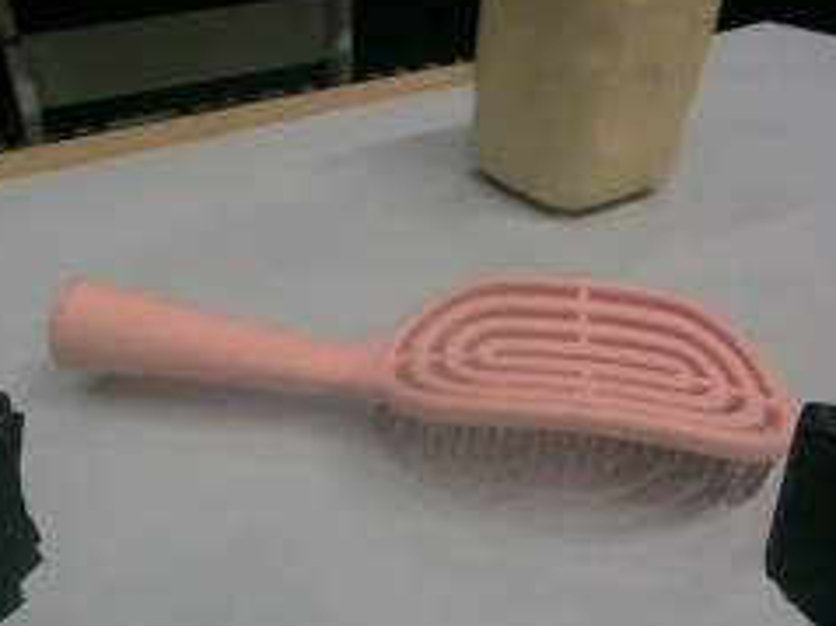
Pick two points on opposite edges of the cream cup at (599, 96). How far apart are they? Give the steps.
True size ≈ 9.7 cm
Endpoints: (477, 96), (694, 96)
Size in pixels = 694 - 477 = 217 px
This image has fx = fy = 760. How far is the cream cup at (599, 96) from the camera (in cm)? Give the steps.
Distance = focal length × true size / size in pixels = 760 × 9.7 / 217 = 34.0 cm
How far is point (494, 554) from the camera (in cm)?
20.5
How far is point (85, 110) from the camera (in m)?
1.69
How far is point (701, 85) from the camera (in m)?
0.51
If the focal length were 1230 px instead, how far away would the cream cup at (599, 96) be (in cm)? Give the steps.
Distance = focal length × true size / size in pixels = 1230 × 9.7 / 217 = 55.0 cm
